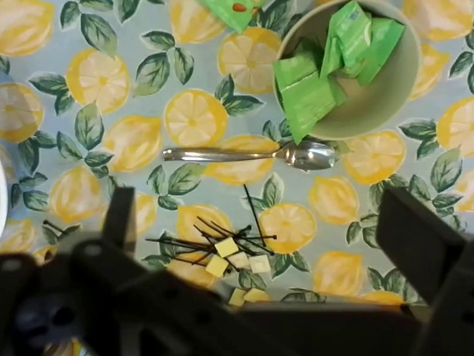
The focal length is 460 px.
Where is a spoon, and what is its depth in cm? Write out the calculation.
Position in the image: (311, 155)
Edge pixels: (162, 155), (335, 155)
Span in pixels = 335 - 162 = 173 px
Actual span ≈ 20.8 cm
Distance from the camera = focal length · actual span / span in pixels = 460 · 20.8 / 173 = 55.3 cm
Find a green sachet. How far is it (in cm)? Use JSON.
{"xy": [386, 29], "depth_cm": 45.0}
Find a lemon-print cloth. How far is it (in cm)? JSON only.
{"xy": [104, 74], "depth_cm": 53.2}
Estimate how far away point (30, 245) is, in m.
0.632
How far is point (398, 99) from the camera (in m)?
0.467
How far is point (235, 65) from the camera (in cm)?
52.1
